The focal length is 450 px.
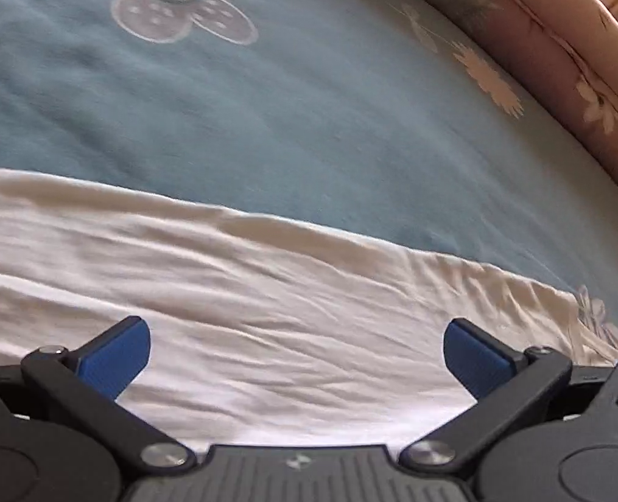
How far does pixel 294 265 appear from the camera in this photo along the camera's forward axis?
22.6 centimetres

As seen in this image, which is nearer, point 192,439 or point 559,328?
point 192,439

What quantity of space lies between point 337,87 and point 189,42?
121 millimetres

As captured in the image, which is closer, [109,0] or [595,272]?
[109,0]

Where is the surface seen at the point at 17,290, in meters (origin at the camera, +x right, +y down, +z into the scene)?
(-0.108, 0.017, 0.144)

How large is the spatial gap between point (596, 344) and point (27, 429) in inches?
18.51

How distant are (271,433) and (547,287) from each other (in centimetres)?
28.7

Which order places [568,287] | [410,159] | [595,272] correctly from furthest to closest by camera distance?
1. [595,272]
2. [568,287]
3. [410,159]

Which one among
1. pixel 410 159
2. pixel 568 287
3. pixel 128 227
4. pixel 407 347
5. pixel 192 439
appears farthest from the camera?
pixel 568 287

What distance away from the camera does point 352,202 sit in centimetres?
27.8

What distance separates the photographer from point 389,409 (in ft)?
0.708

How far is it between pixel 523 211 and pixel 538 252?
1.96 inches

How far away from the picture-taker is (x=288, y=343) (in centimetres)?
20.1

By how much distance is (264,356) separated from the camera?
0.621ft

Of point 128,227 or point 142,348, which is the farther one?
point 128,227

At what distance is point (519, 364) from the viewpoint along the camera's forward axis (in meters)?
0.100

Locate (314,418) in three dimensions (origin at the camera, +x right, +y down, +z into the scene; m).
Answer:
(0.003, 0.074, 0.190)

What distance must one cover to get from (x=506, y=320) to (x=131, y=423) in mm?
300

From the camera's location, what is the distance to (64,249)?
0.538 feet

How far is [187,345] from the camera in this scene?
17.3 cm

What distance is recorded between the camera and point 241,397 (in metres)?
0.174

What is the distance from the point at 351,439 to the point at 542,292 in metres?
0.242

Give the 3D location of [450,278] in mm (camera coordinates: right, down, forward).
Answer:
(96, 19, 297)
